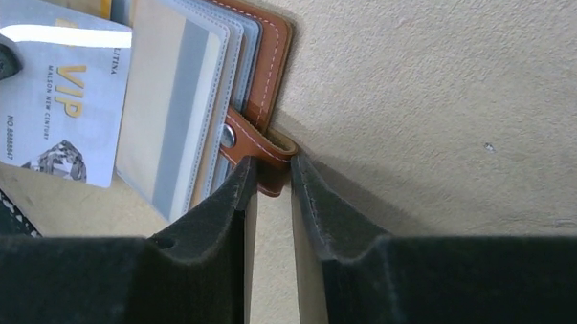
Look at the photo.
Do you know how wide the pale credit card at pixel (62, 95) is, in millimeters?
I'd say 52 mm.
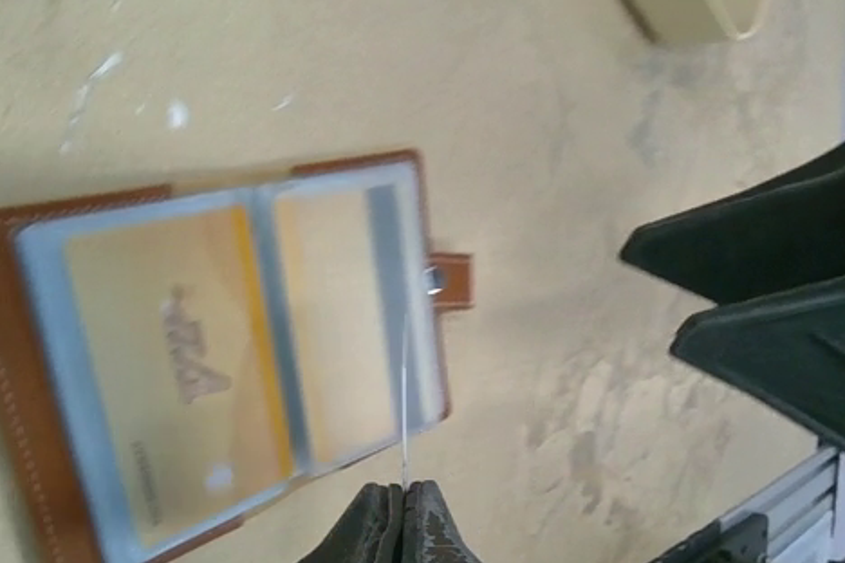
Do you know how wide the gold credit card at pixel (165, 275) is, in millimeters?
I'd say 52 mm.
